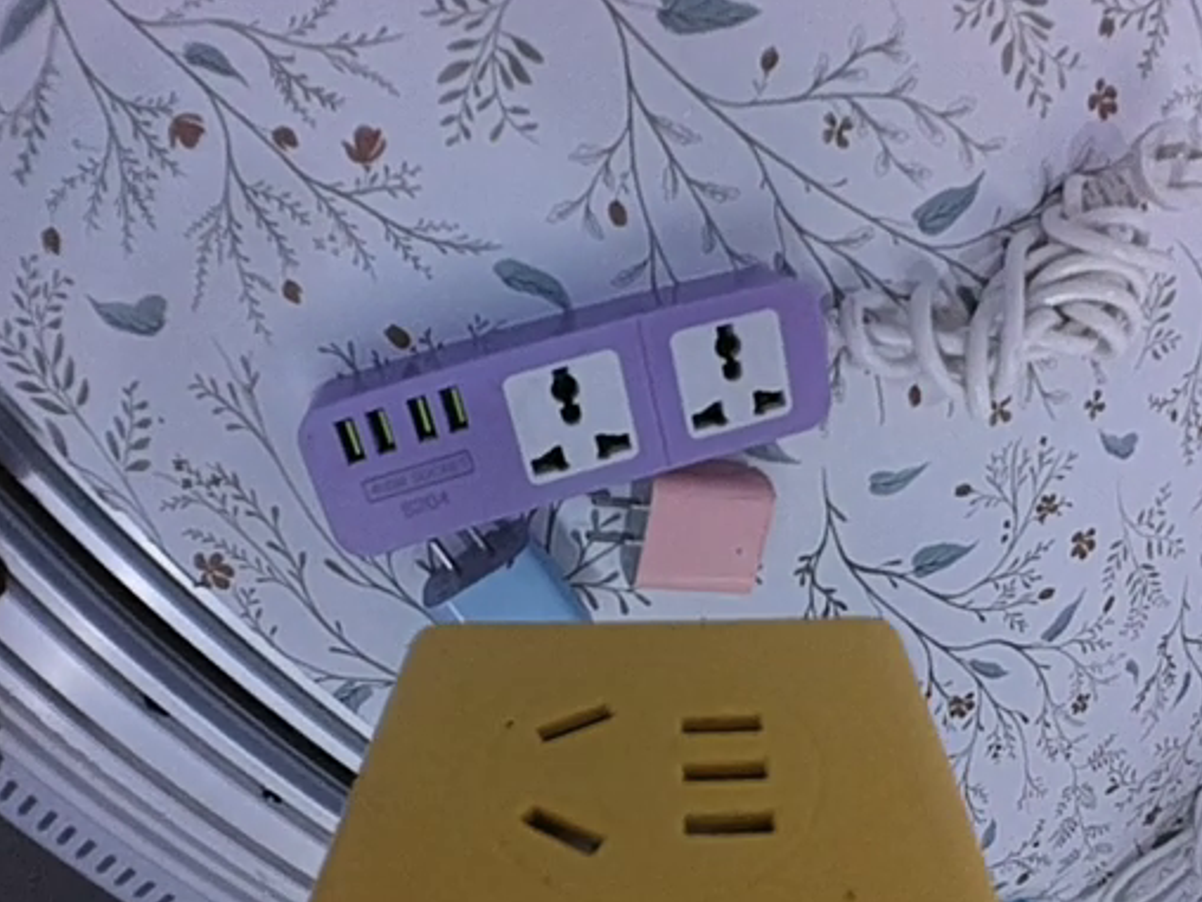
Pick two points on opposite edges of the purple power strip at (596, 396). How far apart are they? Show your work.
Actual size ≈ 15.8 cm
Edges: (312, 477), (824, 332)
Apparent size = √((824 − 312)² + (477 − 332)²) = 532 px
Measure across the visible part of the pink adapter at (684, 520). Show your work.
Actual size ≈ 4.1 cm
Edges: (684, 469), (684, 590)
Apparent size = 590 − 469 = 121 px
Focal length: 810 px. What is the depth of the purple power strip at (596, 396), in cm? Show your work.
Distance = focal length × actual size ÷ apparent size = 810 × 15.8 ÷ 532 = 24.1 cm
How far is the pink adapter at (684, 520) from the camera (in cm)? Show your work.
Distance = focal length × actual size ÷ apparent size = 810 × 4.1 ÷ 121 = 27.4 cm
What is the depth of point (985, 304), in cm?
25.4
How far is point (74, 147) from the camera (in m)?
0.187
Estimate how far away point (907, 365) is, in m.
0.257
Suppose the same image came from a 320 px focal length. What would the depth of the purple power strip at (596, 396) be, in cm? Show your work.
Distance = focal length × actual size ÷ apparent size = 320 × 15.8 ÷ 532 = 9.5 cm
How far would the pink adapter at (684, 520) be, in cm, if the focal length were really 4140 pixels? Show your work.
Distance = focal length × actual size ÷ apparent size = 4140 × 4.1 ÷ 121 = 140.3 cm
